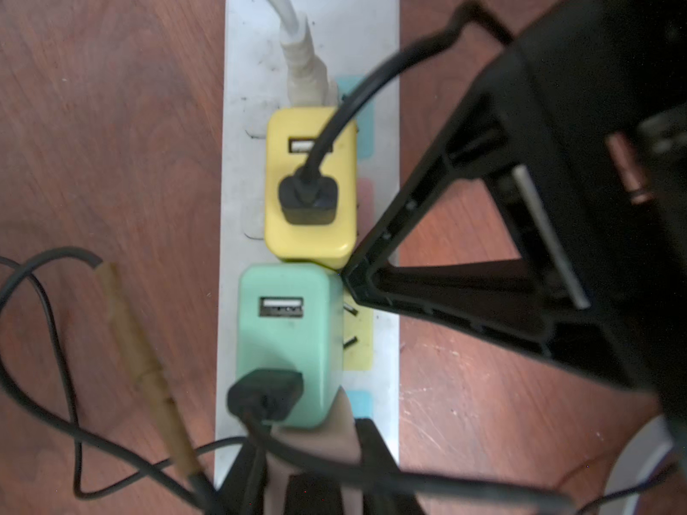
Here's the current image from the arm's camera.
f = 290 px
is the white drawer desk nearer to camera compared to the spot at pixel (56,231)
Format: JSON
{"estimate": null}
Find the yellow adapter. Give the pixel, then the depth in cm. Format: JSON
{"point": [311, 242], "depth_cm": 8.1}
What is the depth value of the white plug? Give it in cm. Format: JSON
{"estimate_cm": 9.5}
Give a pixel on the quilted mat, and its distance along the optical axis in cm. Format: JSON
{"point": null, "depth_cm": null}
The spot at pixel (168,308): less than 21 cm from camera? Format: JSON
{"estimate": true}
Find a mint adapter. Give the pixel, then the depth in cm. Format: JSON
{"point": [288, 338], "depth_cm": 8.2}
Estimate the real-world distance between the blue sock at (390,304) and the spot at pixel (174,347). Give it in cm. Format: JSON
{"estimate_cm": null}
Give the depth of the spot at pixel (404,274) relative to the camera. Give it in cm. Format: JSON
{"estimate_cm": 9.8}
